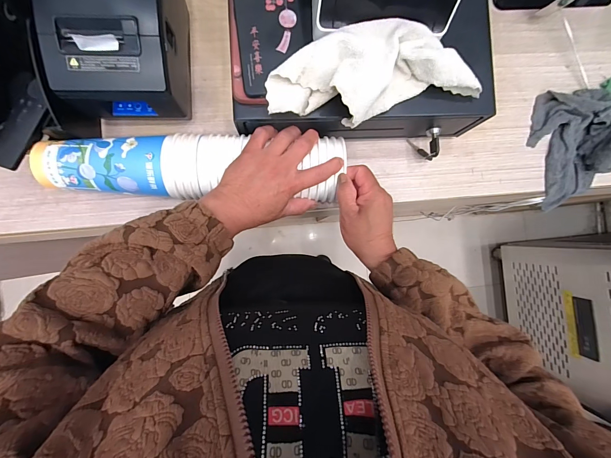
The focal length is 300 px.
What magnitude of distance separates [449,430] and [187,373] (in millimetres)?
153

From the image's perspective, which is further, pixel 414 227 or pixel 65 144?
pixel 414 227

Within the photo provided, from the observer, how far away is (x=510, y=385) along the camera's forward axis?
282mm

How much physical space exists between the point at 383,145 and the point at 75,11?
0.41 metres

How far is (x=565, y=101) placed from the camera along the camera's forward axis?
1.574ft

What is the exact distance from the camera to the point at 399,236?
1.36 meters

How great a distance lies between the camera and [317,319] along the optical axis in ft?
0.76

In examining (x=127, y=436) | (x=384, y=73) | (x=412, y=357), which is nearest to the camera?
(x=127, y=436)

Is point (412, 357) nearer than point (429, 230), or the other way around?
point (412, 357)

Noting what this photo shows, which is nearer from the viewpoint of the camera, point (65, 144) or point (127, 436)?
point (127, 436)

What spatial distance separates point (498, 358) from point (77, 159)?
51.8cm

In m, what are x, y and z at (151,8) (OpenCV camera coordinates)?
(-0.164, -0.235, 0.319)

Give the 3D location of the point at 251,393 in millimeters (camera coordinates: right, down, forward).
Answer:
(-32, 97, 177)

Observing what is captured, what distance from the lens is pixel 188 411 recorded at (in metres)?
0.16

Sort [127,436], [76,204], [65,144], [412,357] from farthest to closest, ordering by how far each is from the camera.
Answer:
[76,204], [65,144], [412,357], [127,436]

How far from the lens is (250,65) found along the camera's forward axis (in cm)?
33.5

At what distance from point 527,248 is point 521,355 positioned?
1080 mm

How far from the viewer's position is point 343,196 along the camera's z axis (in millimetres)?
361

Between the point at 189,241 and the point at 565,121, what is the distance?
1.944ft

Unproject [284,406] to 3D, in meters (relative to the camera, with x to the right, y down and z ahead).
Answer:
(-0.013, 0.105, 0.177)

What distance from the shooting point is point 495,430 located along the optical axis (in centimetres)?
16.9

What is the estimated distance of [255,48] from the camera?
0.34 m
